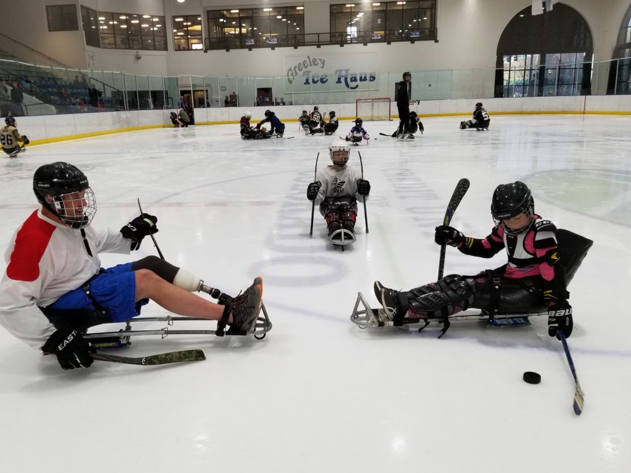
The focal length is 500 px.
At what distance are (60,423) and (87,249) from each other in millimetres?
762

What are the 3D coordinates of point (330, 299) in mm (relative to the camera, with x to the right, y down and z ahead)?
(86, 374, 3003)

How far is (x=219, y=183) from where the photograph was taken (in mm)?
7316

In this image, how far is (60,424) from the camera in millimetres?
1832

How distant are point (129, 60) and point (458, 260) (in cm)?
2849

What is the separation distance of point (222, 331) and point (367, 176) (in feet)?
18.0

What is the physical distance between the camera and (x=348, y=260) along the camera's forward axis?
147 inches

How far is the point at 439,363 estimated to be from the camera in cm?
222

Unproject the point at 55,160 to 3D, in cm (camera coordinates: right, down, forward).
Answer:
(-546, -160, 1051)

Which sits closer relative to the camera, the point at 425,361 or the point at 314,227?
the point at 425,361

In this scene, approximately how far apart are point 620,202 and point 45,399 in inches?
218

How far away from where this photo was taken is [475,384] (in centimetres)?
203

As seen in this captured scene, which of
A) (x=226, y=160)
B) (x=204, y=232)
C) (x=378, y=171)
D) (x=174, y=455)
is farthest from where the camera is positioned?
(x=226, y=160)

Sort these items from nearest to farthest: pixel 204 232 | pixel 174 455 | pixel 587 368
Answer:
1. pixel 174 455
2. pixel 587 368
3. pixel 204 232

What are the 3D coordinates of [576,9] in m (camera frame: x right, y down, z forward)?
(14.10, -12.26, 27.73)

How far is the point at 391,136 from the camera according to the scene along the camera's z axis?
1413 cm

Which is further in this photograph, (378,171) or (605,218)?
(378,171)

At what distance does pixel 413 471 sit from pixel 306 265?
216 cm

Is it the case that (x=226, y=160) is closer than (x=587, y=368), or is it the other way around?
(x=587, y=368)

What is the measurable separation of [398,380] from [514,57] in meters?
30.3

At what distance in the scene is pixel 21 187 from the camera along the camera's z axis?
736 centimetres

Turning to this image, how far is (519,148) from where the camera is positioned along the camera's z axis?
10.6 meters

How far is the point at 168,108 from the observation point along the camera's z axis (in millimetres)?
23841
